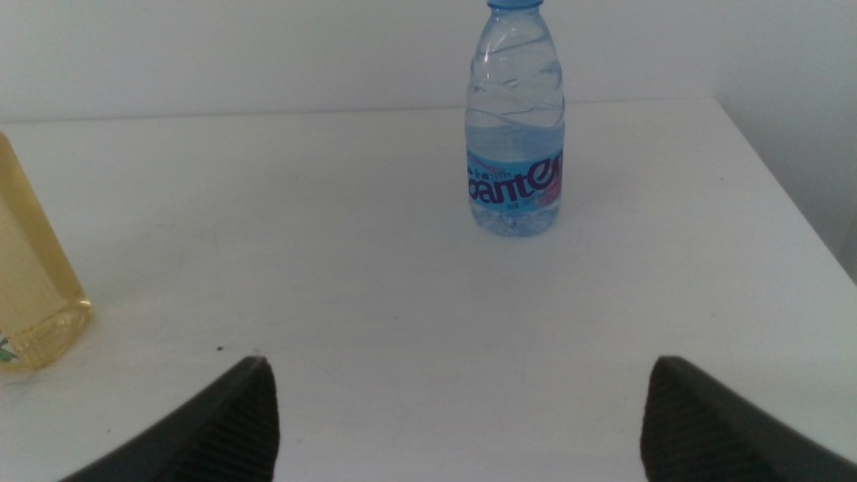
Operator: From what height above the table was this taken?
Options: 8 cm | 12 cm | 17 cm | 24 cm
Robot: 24 cm
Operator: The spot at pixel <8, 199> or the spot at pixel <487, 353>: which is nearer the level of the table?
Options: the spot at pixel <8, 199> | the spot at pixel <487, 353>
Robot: the spot at pixel <487, 353>
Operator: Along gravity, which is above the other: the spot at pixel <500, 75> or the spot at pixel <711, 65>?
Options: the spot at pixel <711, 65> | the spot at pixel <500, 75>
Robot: the spot at pixel <500, 75>
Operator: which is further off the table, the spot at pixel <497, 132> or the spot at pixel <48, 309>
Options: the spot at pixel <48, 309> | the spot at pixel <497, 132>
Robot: the spot at pixel <497, 132>
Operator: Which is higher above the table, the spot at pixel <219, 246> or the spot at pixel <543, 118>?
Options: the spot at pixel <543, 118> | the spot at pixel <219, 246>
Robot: the spot at pixel <543, 118>
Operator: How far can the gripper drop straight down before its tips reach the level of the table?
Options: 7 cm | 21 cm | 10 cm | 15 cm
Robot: 15 cm
